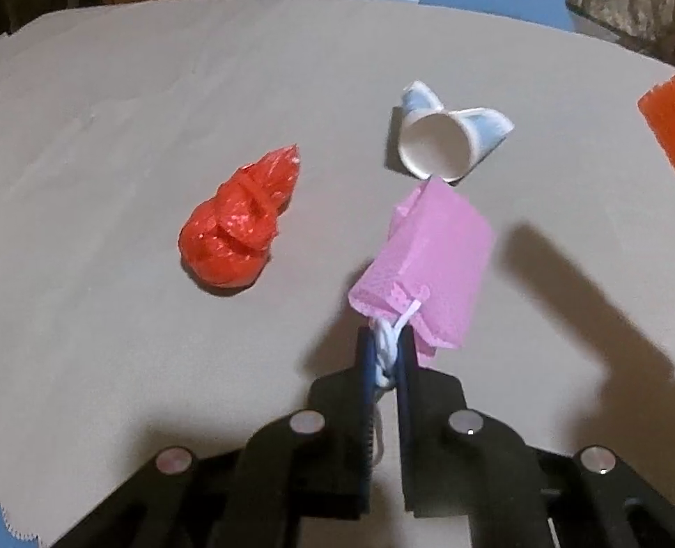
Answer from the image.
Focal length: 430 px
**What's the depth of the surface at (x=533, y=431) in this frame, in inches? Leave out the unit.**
7

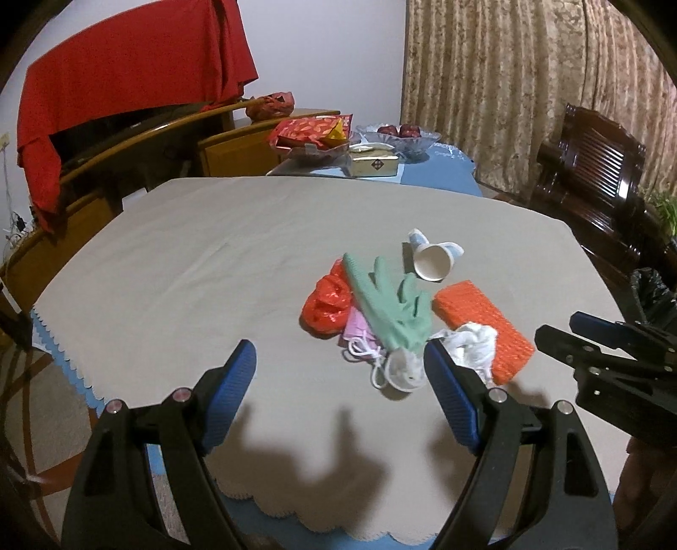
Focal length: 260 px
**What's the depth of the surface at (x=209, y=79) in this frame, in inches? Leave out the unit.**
31

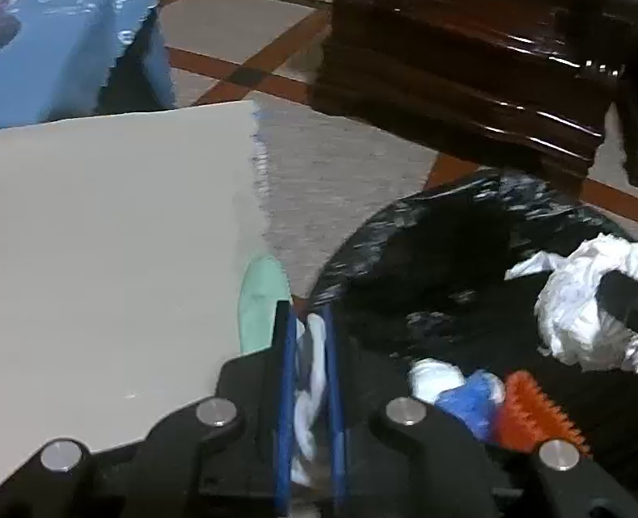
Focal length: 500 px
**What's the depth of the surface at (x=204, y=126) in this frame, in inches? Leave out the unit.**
20

